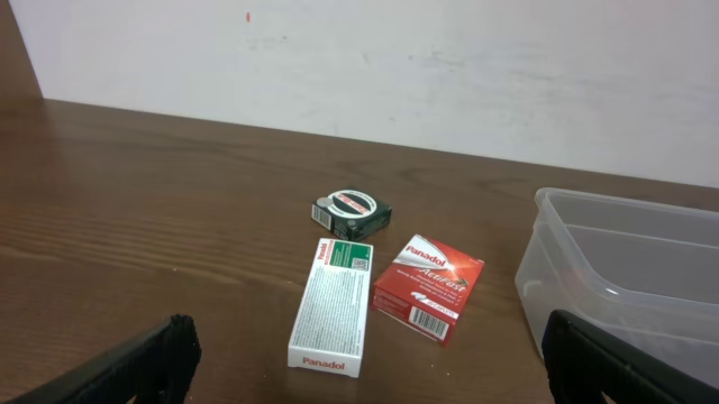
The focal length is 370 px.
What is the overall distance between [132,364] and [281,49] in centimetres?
54.0

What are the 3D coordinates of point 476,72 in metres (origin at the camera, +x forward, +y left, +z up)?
(0.539, -0.169, 0.194)

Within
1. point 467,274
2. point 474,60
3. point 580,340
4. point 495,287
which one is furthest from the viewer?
point 474,60

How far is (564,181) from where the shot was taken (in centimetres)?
57.2

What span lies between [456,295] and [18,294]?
341 mm

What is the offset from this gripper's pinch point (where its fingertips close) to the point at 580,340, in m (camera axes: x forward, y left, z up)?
(-0.015, -0.049, 0.003)

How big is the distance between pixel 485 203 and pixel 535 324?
207 mm

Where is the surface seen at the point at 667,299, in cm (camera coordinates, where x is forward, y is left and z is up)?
(21.9, -18.5, -5.8)

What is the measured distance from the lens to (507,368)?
10.91 inches

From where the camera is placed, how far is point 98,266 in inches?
12.24

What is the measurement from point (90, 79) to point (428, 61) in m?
0.535

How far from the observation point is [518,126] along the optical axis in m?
0.580

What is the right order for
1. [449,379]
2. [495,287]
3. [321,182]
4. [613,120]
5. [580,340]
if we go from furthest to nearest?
[613,120]
[321,182]
[495,287]
[449,379]
[580,340]

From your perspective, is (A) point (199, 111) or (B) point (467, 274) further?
(A) point (199, 111)

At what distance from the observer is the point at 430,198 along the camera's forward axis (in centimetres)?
47.9

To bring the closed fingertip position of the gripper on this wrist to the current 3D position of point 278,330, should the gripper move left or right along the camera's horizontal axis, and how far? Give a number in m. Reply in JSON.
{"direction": "left", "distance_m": 0.064}

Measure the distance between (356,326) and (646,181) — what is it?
0.610m

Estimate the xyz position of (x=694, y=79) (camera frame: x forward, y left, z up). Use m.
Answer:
(0.530, -0.487, 0.183)

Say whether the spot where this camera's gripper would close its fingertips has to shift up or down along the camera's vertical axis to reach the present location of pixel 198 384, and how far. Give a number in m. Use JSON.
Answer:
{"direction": "down", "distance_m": 0.085}

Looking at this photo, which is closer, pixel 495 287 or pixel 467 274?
pixel 467 274

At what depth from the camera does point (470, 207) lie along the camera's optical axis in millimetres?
472

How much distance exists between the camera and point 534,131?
0.583 metres

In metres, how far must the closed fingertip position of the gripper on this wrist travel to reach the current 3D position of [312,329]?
0.175

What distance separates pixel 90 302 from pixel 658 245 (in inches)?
19.51

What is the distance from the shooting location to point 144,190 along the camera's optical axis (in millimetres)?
418

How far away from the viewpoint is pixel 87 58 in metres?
0.560

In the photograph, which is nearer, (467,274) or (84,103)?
(467,274)
